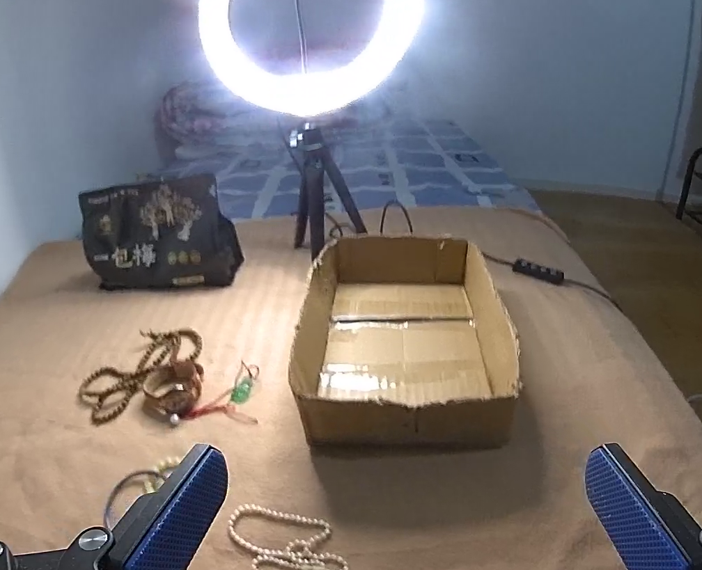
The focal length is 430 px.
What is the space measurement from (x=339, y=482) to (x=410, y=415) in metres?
0.078

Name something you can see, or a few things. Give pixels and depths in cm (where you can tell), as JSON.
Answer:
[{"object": "pearl necklace", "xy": [290, 545]}, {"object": "open cardboard box", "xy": [407, 417], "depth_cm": 28.0}]

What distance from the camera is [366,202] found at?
0.809 m

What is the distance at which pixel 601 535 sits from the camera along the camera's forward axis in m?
0.226

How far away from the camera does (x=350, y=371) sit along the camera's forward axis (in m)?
0.388

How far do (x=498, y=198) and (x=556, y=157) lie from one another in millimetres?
1173

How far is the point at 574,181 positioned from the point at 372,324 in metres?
1.746

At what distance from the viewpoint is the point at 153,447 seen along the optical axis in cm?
32.8

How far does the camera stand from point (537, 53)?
1485 mm

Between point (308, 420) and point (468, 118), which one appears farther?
point (468, 118)

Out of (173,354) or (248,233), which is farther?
(248,233)

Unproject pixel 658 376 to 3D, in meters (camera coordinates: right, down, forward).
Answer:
(0.319, 0.091, 0.356)

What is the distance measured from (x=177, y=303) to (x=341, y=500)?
0.351 metres

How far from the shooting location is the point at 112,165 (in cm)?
98.6

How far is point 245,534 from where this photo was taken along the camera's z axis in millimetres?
260

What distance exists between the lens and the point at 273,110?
48.3cm

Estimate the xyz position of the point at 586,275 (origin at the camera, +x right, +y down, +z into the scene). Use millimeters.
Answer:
(327, -19, 538)

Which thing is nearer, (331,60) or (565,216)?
(331,60)
